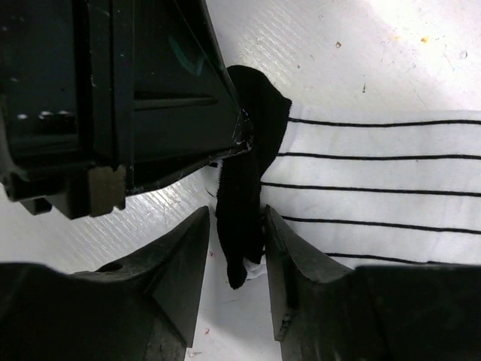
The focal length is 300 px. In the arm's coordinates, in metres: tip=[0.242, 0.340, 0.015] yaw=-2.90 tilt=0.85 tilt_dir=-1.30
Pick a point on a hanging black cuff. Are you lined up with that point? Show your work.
Hanging black cuff: at (244, 195)
Spot straight below the gripper: (236, 215)
Error right in the picture ~ 0.004 m
Error up in the picture ~ 0.009 m
Picture right, in the arm's axes = (cos(yaw), sin(yaw)) = (cos(-2.90), sin(-2.90)) = (-0.971, -0.239)
Picture up, in the arm's axes = (-sin(yaw), cos(yaw)) = (0.239, -0.971)
Move = error right * picture right + error up * picture up = 0.004 * (-0.971, -0.239) + 0.009 * (0.239, -0.971) = (-0.002, -0.010) m
Target = tip + move = (0.242, 0.340) + (-0.002, -0.010) = (0.240, 0.330) m
Length of the move = sqrt((-0.002)**2 + (-0.010)**2) = 0.010 m
Lined up (within 0.02 m)? 0.010 < 0.02, so yes
